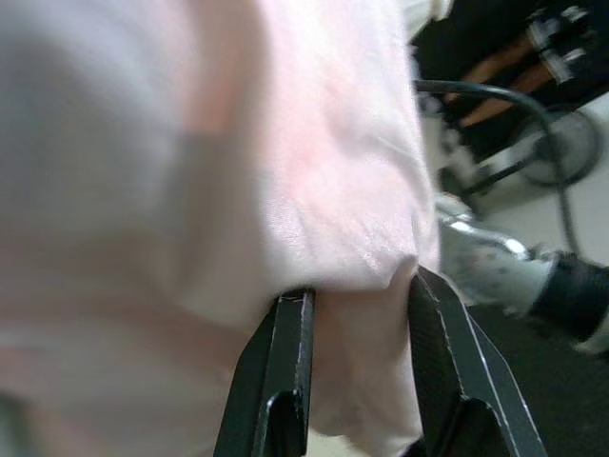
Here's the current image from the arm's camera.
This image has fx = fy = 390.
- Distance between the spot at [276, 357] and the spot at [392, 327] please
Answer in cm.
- 3 cm
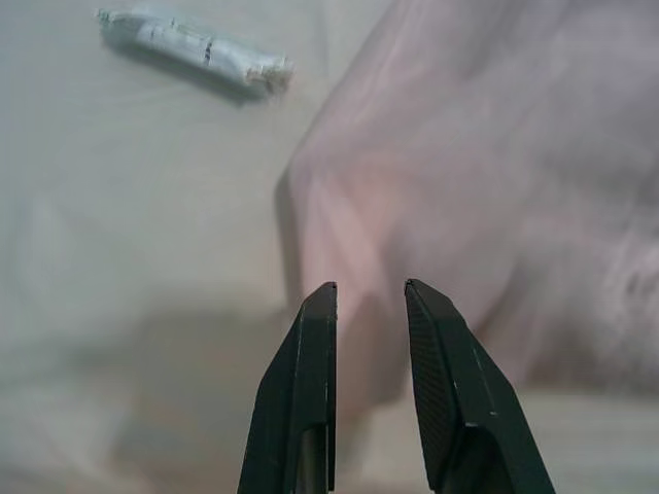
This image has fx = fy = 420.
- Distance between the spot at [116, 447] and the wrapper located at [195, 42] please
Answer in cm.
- 21 cm
